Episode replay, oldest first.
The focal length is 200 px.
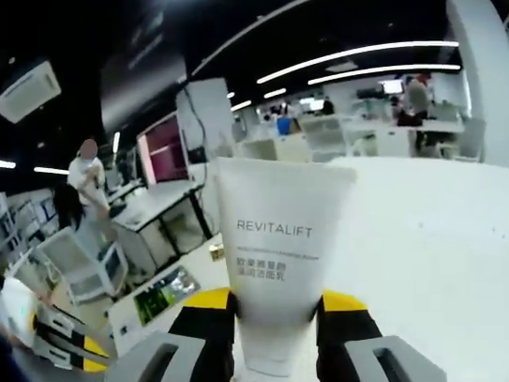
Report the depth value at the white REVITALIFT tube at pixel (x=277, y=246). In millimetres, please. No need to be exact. 69
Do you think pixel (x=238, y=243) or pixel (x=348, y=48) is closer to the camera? pixel (x=238, y=243)
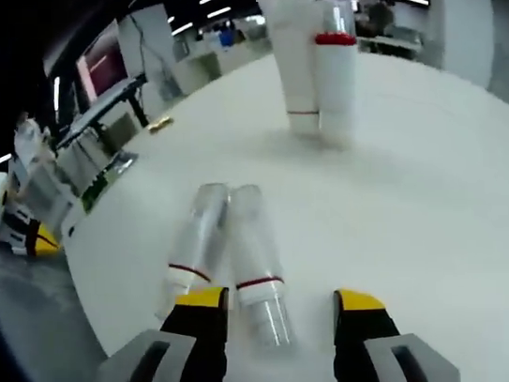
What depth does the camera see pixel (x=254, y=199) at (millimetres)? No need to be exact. 153
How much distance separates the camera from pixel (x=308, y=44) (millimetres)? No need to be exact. 155
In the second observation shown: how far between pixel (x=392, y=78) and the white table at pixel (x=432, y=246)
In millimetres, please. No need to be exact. 489
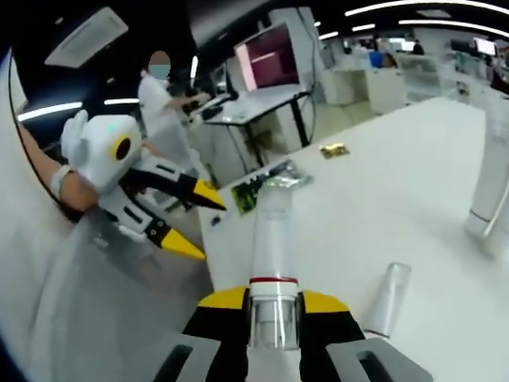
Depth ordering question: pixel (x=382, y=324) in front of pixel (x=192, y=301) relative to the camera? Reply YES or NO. YES
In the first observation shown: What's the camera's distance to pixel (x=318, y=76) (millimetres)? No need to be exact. 3870
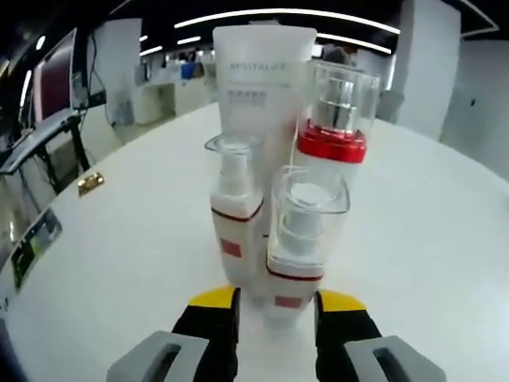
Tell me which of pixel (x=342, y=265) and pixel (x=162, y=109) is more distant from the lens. pixel (x=162, y=109)
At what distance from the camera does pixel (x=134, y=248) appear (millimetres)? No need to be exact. 187
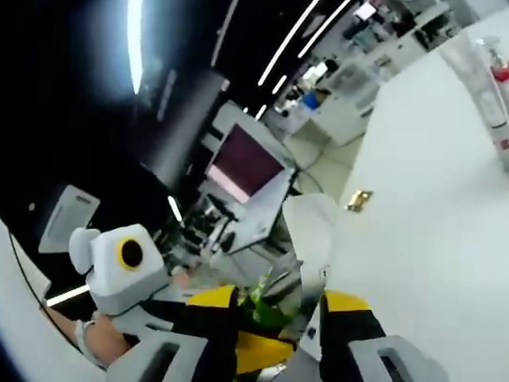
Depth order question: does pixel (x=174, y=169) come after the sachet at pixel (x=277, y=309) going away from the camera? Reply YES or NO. YES
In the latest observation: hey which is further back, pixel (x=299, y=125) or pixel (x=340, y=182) pixel (x=299, y=125)
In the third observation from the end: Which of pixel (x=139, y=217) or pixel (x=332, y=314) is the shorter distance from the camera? pixel (x=332, y=314)
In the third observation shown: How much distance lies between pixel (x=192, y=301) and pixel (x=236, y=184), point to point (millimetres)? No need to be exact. 295
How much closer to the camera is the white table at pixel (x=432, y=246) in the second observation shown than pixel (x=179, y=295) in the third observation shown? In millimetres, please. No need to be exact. 151
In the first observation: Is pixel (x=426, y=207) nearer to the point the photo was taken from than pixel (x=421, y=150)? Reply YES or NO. YES
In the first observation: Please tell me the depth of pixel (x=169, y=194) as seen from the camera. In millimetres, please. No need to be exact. 604
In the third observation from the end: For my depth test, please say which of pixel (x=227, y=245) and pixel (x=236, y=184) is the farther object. pixel (x=236, y=184)
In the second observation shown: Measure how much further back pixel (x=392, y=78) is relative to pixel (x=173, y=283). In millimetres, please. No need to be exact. 255
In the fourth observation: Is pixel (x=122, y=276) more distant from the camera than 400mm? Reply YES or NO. NO
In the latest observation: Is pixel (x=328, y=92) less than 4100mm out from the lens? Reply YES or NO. YES
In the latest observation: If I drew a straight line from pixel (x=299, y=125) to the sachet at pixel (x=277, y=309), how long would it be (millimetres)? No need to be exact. 3260
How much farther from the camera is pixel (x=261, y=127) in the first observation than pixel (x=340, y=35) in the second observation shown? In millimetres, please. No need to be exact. 3034
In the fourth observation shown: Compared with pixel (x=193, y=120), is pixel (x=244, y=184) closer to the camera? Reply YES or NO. YES
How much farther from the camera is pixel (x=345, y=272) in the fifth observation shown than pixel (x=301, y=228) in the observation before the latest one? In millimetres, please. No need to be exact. 241
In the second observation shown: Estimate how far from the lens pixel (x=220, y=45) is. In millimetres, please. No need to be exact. 2249
